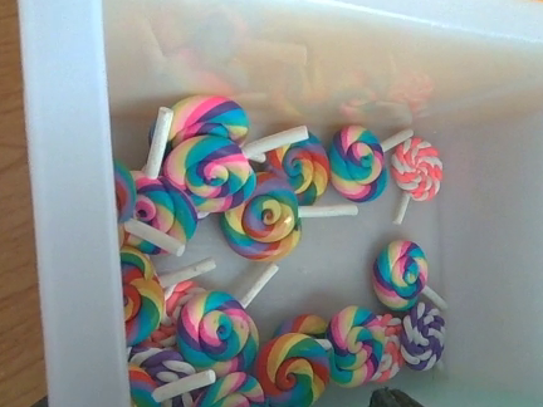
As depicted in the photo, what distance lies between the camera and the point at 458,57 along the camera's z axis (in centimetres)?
11.4

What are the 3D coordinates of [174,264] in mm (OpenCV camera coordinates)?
(-28, 18, 140)

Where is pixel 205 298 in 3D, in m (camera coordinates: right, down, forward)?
(-0.019, 0.027, 0.138)

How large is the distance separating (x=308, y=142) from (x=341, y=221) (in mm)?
32

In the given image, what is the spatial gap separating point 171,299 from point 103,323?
0.246 ft

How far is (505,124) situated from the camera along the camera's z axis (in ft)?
0.59

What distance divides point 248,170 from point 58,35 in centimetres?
8.2

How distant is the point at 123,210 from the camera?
11.8 centimetres

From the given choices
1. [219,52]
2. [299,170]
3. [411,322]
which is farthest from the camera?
[411,322]

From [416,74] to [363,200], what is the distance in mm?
59

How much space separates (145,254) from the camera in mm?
130

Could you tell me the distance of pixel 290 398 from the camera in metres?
0.14

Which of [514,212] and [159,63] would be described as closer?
[159,63]

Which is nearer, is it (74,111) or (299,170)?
(74,111)

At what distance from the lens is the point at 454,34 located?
0.333 feet

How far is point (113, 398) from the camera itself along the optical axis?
2.42 inches

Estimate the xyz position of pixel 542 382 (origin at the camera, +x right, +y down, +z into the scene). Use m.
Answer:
(0.091, 0.061, 0.169)

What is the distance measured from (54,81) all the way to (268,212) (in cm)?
9.4

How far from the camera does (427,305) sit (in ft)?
0.62

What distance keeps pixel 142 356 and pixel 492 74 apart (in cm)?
11.4

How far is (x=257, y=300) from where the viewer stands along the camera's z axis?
0.15 meters

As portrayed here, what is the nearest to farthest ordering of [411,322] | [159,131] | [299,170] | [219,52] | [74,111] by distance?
1. [74,111]
2. [219,52]
3. [159,131]
4. [299,170]
5. [411,322]

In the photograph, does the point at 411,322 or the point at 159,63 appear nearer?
the point at 159,63
